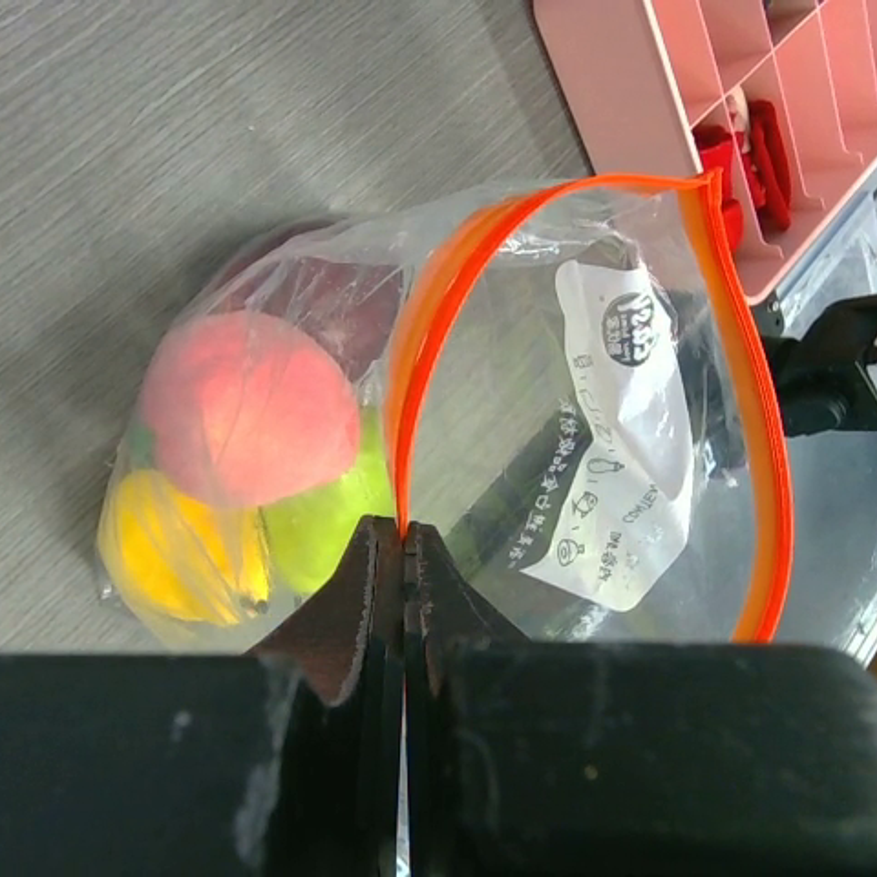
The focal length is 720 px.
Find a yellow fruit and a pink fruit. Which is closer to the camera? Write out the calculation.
Yellow fruit: pixel (185, 558), depth ≈ 26.7 cm
Pink fruit: pixel (251, 410), depth ≈ 24.0 cm
Compare the depths: 24.0 < 26.7
Answer: pink fruit
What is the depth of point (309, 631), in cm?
8.6
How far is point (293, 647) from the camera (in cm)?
8.0
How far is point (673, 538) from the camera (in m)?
0.250
